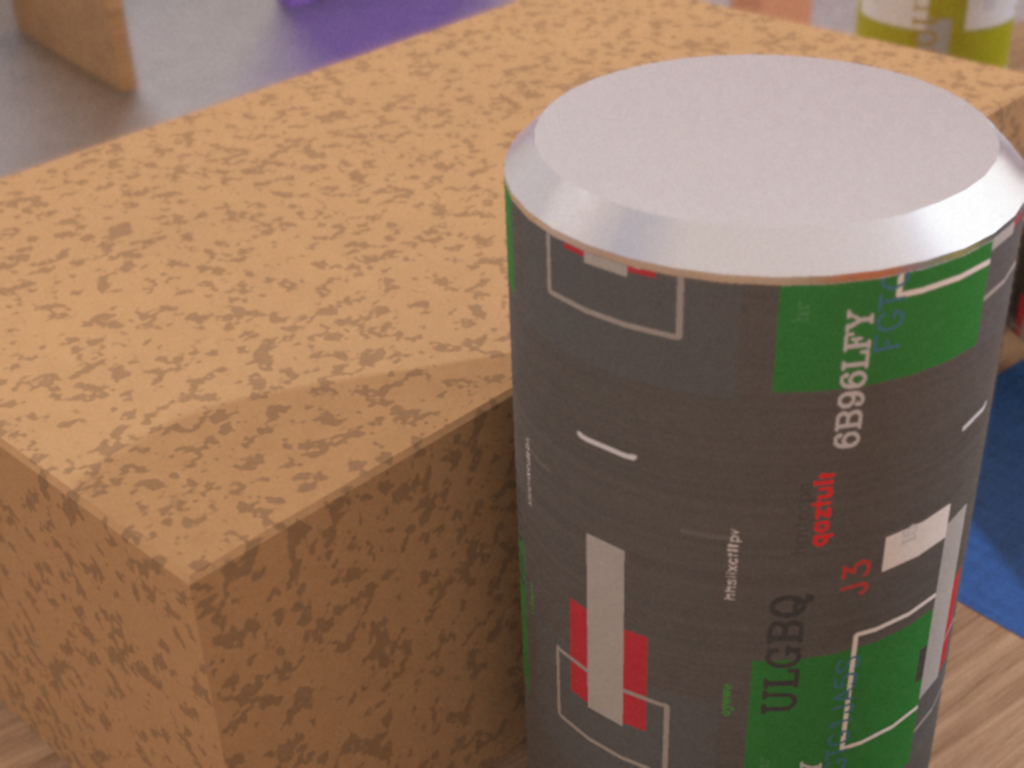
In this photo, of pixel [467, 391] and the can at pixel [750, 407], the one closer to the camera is the can at pixel [750, 407].
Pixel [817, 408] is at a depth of 0.162 meters.
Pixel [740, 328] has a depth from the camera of 0.157 meters.
